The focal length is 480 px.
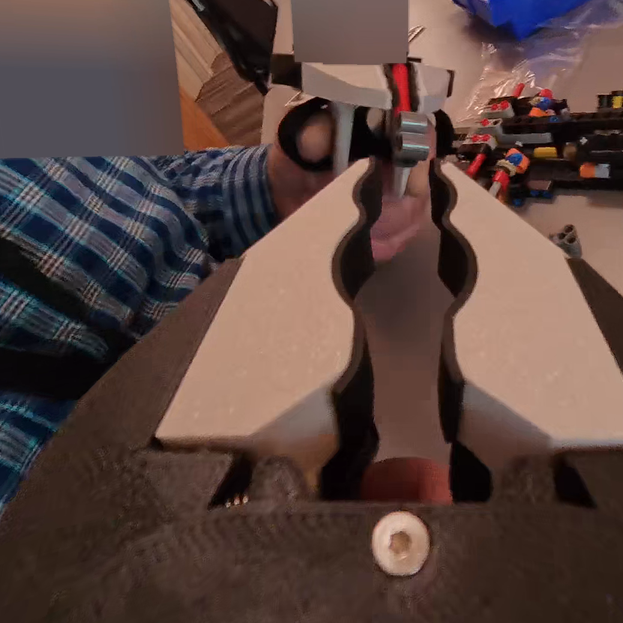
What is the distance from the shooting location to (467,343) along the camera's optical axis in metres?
0.076

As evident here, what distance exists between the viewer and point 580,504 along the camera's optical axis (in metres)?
0.061

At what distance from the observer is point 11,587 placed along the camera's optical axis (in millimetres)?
64

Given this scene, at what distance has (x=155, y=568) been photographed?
2.28 inches

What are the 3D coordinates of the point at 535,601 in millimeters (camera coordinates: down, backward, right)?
(26, -49, 22)

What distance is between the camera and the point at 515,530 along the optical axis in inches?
2.09

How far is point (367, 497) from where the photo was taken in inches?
8.89

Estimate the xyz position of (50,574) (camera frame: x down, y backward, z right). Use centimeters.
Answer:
(2.5, -6.4, -2.5)

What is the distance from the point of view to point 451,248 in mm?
99

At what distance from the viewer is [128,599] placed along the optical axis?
2.22 inches

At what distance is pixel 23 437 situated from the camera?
227 mm

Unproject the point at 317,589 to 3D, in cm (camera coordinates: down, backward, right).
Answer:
(2.5, -5.4, 0.2)
